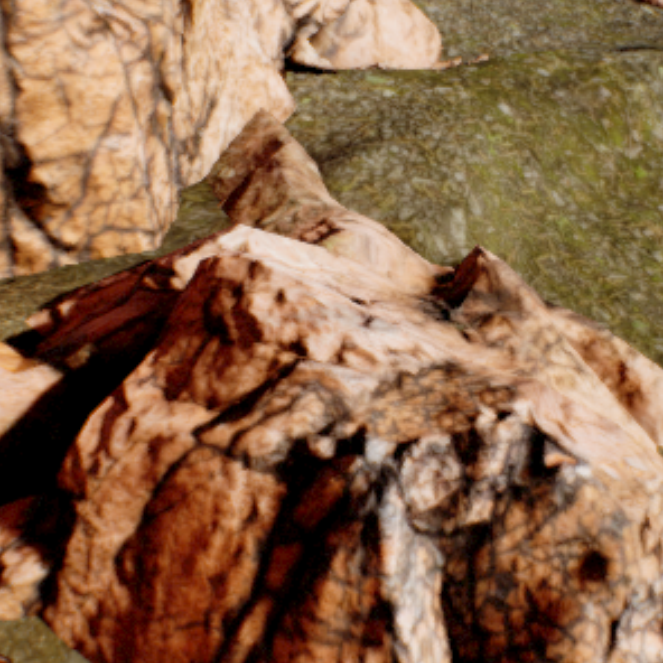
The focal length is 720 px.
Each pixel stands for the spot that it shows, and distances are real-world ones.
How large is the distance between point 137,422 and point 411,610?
7524 mm

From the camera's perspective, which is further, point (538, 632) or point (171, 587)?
point (171, 587)

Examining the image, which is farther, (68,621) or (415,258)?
(415,258)

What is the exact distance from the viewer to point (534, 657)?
12710mm

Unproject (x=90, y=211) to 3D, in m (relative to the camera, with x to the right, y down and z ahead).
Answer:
(-8.28, -4.49, 27.64)

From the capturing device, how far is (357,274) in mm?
27068

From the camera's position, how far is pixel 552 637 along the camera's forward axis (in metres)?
12.7

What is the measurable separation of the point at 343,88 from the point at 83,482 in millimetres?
30886

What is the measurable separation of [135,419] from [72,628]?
4.14m

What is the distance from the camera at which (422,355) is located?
58.4 feet

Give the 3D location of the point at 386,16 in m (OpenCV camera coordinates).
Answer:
(3.70, -21.09, 46.03)

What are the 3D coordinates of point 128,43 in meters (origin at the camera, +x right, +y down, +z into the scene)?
(-6.84, -10.17, 25.95)

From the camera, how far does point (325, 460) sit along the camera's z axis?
14.8 metres

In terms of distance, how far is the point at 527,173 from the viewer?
38.0 metres

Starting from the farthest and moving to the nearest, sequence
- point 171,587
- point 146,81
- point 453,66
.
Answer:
1. point 453,66
2. point 146,81
3. point 171,587

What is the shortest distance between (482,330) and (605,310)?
1047cm

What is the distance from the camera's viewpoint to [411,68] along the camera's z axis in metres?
48.5

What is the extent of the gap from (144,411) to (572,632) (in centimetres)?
1040

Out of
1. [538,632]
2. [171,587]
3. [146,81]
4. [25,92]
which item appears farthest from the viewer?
[146,81]

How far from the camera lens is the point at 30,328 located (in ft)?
82.0

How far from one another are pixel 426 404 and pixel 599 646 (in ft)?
18.7

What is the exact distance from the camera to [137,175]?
28.0 m
